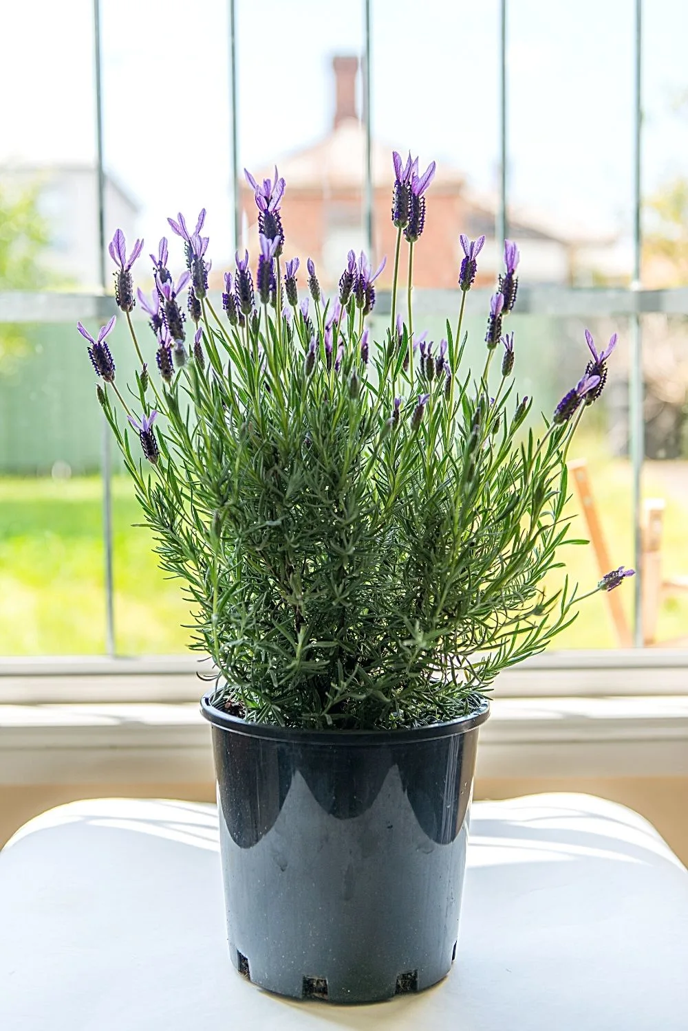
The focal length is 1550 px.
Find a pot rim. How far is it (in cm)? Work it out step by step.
Position in the image: (345, 734)
Edges: (202, 715), (479, 726)
Size in the image = sqrt((479 - 202)**2 + (726 - 715)**2) = 277 px
True size ~ 19.3 cm
Distance = focal length * true size / size in the image = 1550 * 19.3 / 277 = 108.0 cm
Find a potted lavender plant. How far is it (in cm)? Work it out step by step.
Position in the image: (345, 581)
Edges: (276, 179), (369, 995)
Size in the image = sqrt((369 - 276)**2 + (995 - 179)**2) = 821 px
True size ~ 57.7 cm
Distance = focal length * true size / size in the image = 1550 * 57.7 / 821 = 108.9 cm
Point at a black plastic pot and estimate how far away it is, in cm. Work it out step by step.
Position in the image: (343, 853)
Edges: (343, 731), (343, 1001)
Size in the image = 1001 - 731 = 270 px
True size ~ 19.2 cm
Distance = focal length * true size / size in the image = 1550 * 19.2 / 270 = 110.2 cm
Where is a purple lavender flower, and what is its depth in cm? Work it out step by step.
Position in the image: (194, 251)
Edges: (179, 212), (204, 296)
Size in the image = sqrt((204 - 179)**2 + (296 - 212)**2) = 88 px
True size ~ 5.9 cm
Distance = focal length * true size / size in the image = 1550 * 5.9 / 88 = 103.9 cm
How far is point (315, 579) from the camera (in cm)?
108.5
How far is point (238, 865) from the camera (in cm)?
113.6
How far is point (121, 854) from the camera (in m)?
1.42
